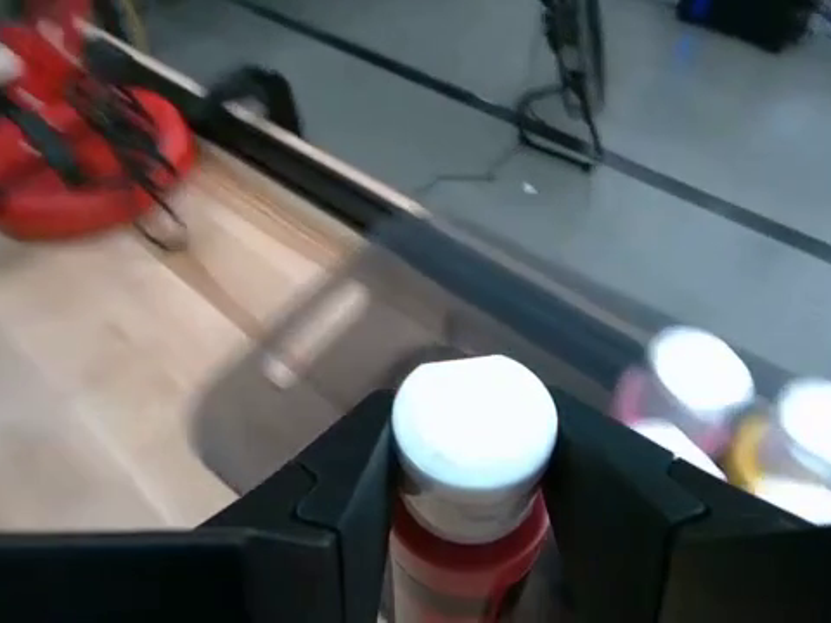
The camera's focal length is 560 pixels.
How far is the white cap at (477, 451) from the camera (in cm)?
9.2
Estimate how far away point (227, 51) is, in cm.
225.3
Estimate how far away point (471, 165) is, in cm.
173.4
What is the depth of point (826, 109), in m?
1.876
